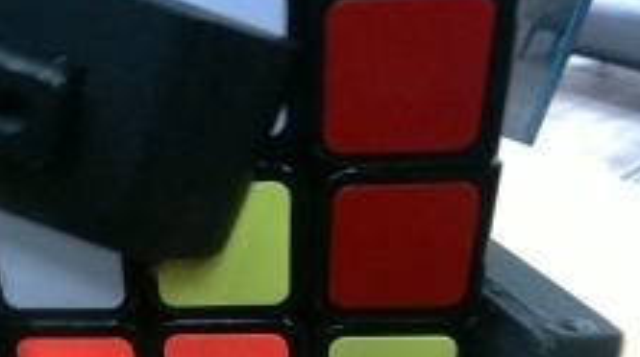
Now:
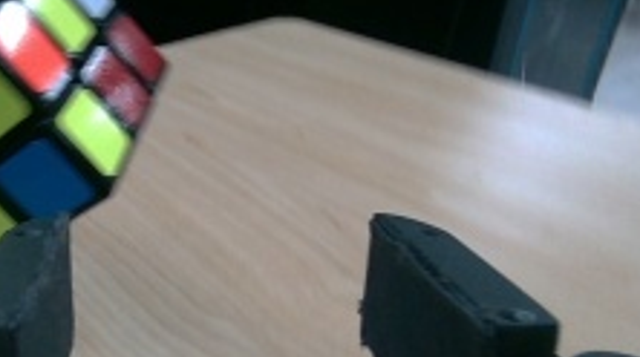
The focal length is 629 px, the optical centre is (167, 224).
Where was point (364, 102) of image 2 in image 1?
hidden
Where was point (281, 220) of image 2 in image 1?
hidden
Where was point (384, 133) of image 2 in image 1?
hidden
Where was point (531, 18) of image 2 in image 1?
hidden
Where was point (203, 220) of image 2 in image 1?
hidden
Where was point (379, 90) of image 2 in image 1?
hidden
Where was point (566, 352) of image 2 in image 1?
out of view
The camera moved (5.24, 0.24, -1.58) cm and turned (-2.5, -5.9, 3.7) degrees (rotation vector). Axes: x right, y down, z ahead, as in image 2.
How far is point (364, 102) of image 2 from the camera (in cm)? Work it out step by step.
In image 1: hidden, so can't triangulate
Depth ≈ 44.3 cm
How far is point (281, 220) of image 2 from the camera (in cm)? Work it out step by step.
In image 1: hidden, so can't triangulate
Depth ≈ 32.0 cm
